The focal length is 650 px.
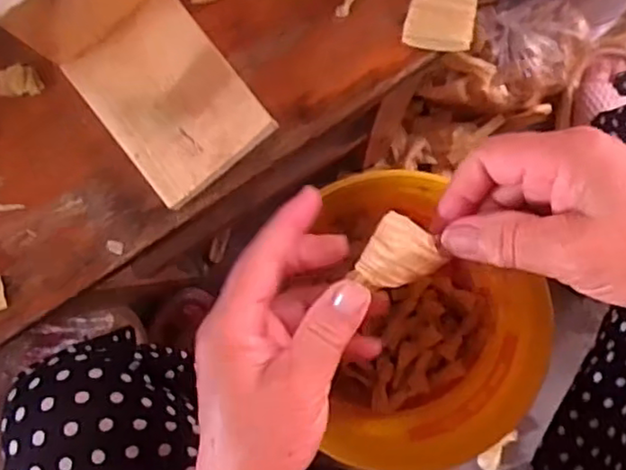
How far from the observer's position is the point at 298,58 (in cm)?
37.9

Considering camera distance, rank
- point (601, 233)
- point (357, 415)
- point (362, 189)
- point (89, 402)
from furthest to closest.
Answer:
point (357, 415)
point (362, 189)
point (89, 402)
point (601, 233)

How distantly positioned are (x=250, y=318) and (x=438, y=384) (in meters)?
0.462

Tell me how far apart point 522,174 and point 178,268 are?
402 mm

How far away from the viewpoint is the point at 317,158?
587mm

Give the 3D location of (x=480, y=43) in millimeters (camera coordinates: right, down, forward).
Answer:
(180, -205, 718)

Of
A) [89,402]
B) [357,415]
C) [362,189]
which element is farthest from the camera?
[357,415]

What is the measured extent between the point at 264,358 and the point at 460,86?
1.744ft

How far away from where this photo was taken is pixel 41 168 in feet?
1.289

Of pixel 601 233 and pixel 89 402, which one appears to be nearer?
pixel 601 233

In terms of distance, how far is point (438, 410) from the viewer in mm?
673

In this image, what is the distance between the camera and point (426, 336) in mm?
705

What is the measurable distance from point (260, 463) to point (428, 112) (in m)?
0.594

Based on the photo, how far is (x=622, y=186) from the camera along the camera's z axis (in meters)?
0.254

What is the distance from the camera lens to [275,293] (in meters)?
0.328

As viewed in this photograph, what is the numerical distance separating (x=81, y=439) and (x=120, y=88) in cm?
19.9

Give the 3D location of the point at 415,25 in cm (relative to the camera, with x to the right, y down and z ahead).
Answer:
(5.7, -11.6, 36.9)

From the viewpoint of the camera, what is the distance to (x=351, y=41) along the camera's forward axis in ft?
1.228

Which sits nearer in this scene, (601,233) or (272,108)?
(601,233)

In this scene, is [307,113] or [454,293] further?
[454,293]

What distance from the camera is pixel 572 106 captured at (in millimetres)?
757

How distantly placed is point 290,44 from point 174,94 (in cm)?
7.4

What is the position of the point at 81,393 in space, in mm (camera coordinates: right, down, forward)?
(-131, 89, 361)
